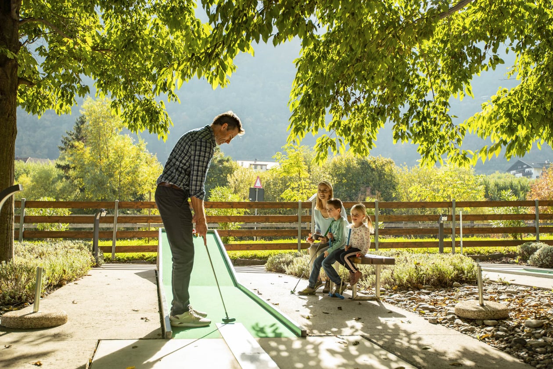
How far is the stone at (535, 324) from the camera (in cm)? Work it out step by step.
Endpoints: (524, 323), (543, 324)
Actual span: about 18.1 cm
Apparent span = sqrt((543 - 524)^2 + (324 - 323)^2) = 19 px
Focal length: about 470 px
Distance = focal length * actual span / apparent span = 470 * 18.1 / 19 = 447.7 cm
